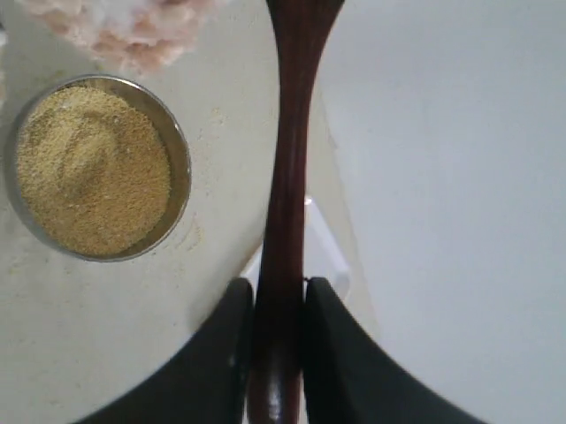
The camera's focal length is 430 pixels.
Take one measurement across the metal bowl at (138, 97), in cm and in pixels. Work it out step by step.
Physical size ≈ 13.3 cm
Edges: (97, 75), (97, 261)
Apparent size = 261 - 75 = 186 px
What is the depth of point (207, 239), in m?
0.473
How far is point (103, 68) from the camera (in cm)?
38.3
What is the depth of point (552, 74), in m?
0.453
